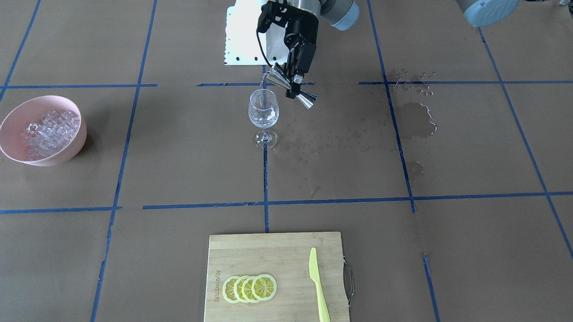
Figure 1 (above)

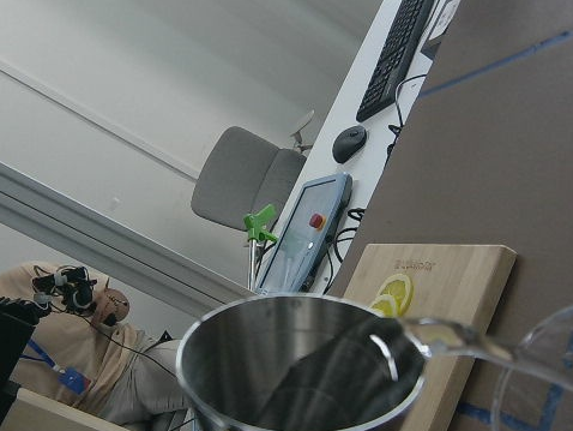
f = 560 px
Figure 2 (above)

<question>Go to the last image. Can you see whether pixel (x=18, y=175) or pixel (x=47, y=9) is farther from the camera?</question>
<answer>Pixel (x=47, y=9) is deeper.</answer>
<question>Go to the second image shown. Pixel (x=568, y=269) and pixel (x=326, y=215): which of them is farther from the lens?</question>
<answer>Looks like pixel (x=326, y=215).</answer>
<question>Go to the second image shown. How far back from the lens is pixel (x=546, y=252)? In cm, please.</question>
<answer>Around 47.2 cm.</answer>
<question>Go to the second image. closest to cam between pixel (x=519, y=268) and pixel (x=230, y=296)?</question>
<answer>Pixel (x=519, y=268) is closer to the camera.</answer>
